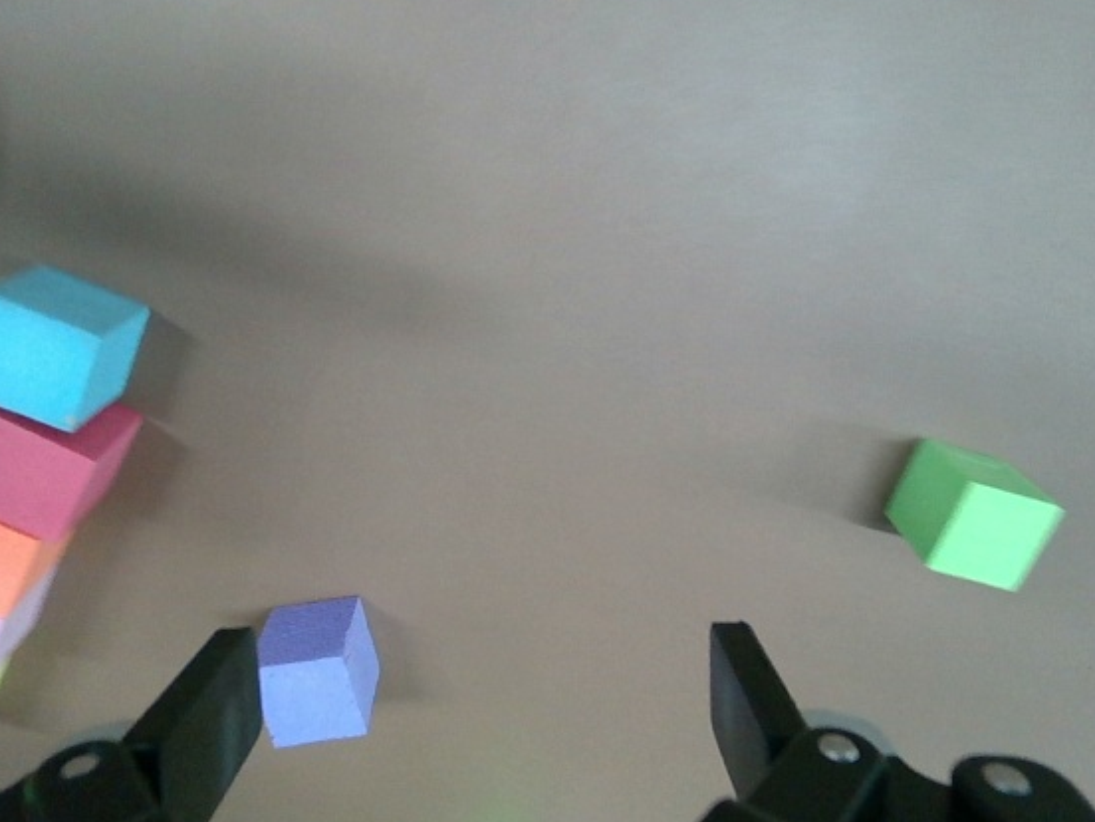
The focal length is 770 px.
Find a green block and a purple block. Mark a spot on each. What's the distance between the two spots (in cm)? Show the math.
Green block: at (973, 513), depth ~ 44.4 cm
Purple block: at (320, 672), depth ~ 45.7 cm
Difference across the image ~ 39.6 cm
Depth difference = 45.7 - 44.4 = 1.3 cm
Distance = sqrt(difference across the image**2 + depth difference**2) = sqrt(39.6**2 + 1.3**2) = 39.6 cm
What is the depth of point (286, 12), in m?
0.393
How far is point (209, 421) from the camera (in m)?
0.465
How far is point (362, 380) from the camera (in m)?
0.461
